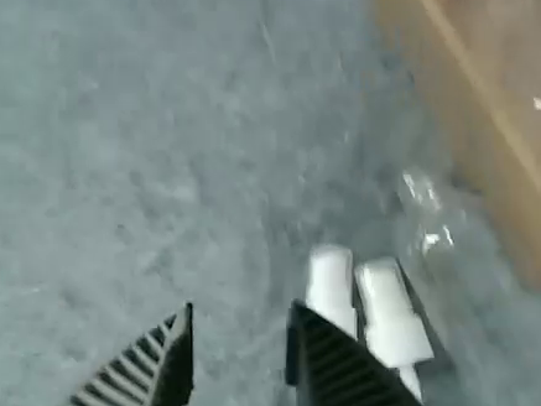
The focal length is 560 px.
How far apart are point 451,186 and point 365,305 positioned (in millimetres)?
66

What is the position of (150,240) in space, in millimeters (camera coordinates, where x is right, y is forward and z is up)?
(-57, 262, -18)

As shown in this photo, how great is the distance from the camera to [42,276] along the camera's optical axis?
0.265 metres

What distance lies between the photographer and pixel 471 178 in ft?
0.812

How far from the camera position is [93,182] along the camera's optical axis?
0.278 meters

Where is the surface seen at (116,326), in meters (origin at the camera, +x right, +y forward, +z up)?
(-0.070, 0.250, -0.056)

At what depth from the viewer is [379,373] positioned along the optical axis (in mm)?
102

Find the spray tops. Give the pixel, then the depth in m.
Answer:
(390, 306), 0.225 m

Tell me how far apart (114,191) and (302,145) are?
9.5 cm

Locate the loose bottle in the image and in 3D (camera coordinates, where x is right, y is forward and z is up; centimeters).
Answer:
(424, 223), at (6.7, 24.5, -0.9)

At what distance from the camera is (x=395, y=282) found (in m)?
0.231

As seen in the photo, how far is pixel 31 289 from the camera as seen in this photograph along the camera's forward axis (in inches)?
10.40

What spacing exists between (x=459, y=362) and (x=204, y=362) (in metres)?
0.105

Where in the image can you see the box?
(479, 142)

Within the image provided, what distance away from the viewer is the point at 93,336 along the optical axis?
250 mm

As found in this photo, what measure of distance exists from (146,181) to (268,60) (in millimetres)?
88

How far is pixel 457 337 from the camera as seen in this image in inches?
8.94
